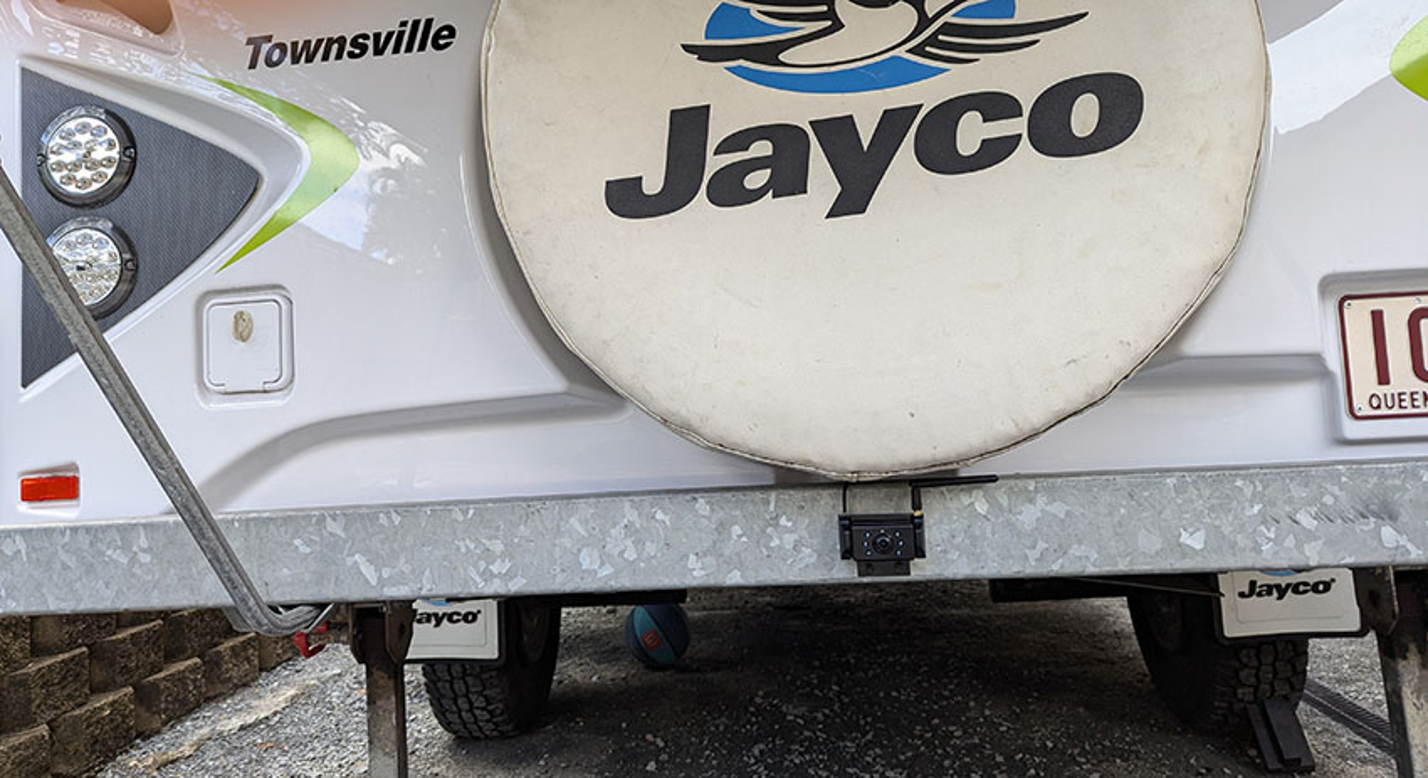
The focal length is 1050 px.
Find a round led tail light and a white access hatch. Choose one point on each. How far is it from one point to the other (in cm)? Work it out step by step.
Round led tail light: at (86, 157), depth: about 96.1 cm
White access hatch: at (247, 345), depth: about 92.5 cm
Difference in the image plane: about 23.8 cm
Depth difference = 96.1 - 92.5 = 3.6 cm
Straight-line distance = sqrt(difference in the image plane^2 + depth difference^2) = sqrt(23.8^2 + 3.6^2) = 24.1 cm
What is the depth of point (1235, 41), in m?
0.771
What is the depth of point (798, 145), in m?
0.800
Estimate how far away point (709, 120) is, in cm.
80.7
